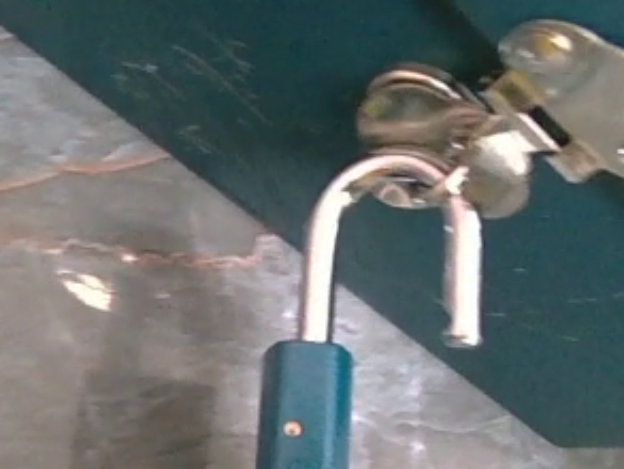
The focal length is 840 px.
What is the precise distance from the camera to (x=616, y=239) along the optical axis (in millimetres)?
100

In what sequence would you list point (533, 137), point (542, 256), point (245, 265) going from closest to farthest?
1. point (533, 137)
2. point (542, 256)
3. point (245, 265)

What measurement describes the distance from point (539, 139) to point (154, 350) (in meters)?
0.061

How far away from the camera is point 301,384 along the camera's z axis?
91mm

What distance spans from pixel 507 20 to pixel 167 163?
0.064 meters

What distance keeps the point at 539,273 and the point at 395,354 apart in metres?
0.038

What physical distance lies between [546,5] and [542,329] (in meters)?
0.063

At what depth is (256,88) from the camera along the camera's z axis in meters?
0.104

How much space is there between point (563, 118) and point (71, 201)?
0.067 m

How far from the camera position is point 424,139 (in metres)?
0.094

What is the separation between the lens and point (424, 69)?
88 millimetres

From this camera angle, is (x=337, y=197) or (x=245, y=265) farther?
(x=245, y=265)

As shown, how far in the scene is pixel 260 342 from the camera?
0.129m

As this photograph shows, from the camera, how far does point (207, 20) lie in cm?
9.7

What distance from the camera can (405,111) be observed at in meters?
0.092

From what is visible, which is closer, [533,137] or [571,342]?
[533,137]

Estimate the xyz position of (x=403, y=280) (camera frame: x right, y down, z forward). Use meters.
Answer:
(0.014, 0.007, 0.131)

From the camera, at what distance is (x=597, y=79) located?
7.6cm

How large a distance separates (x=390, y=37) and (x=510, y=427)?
0.305ft

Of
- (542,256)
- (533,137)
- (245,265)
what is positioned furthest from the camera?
(245,265)

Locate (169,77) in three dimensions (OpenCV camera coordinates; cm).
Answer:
(-1.8, -2.0, 11.0)

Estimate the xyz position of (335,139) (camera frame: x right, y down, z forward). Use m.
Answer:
(0.003, -0.012, 0.106)
